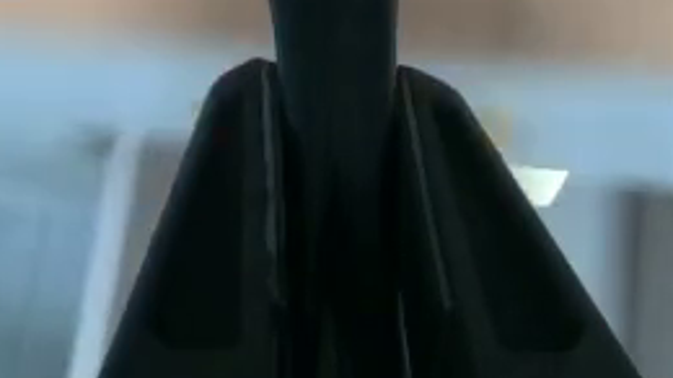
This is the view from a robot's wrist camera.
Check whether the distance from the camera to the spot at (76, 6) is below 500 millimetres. yep
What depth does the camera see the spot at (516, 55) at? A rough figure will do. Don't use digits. two hundred twelve millimetres
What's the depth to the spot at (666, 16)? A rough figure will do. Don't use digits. two hundred eight millimetres
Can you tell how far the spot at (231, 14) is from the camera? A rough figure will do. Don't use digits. two hundred twenty-two millimetres
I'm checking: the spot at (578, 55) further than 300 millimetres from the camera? nope
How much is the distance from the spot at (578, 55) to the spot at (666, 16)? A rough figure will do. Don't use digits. twenty-three millimetres
